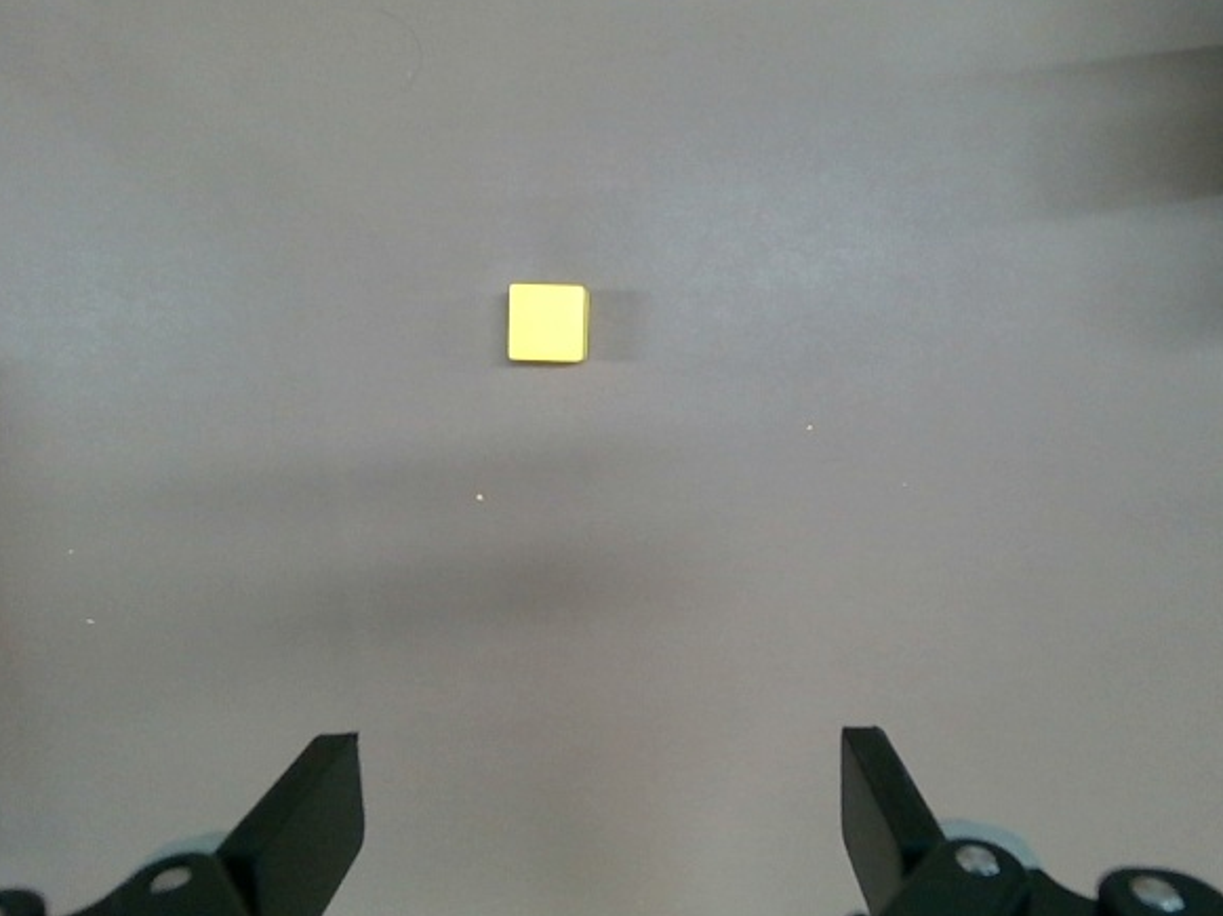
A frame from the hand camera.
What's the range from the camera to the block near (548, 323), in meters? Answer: 0.545 m.
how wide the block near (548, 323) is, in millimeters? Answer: 57 mm.
